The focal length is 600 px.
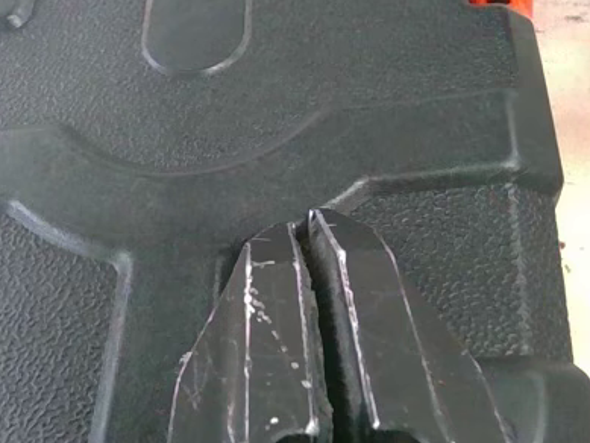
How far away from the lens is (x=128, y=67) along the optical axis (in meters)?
0.122

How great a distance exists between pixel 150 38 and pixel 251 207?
0.156ft

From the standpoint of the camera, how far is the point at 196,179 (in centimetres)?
10.6

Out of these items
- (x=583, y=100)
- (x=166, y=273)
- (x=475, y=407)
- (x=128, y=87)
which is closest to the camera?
(x=475, y=407)

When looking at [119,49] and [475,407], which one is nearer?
[475,407]

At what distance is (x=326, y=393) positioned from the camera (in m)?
0.064

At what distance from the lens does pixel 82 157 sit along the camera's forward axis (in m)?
0.111

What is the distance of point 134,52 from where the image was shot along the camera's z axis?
12.3cm

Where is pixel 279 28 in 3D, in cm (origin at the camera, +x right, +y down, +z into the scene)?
(-0.3, -4.0, 12.2)

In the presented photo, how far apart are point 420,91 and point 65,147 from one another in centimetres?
6.7

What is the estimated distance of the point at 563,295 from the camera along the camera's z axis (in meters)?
0.100

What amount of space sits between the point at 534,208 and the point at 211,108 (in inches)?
2.38

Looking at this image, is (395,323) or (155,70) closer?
(395,323)

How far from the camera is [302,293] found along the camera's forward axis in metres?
0.070

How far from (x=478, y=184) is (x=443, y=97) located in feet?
0.059

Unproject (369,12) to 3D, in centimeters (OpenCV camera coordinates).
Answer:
(1.5, -4.2, 12.2)

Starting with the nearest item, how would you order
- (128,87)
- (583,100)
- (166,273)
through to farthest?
(166,273), (128,87), (583,100)

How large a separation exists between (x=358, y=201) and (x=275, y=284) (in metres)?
0.037

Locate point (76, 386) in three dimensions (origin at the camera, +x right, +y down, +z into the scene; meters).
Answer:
(-0.033, 0.025, 0.091)

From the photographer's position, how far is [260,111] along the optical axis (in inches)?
4.48

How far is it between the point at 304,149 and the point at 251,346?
0.053 m

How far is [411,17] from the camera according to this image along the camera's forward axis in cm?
12.0
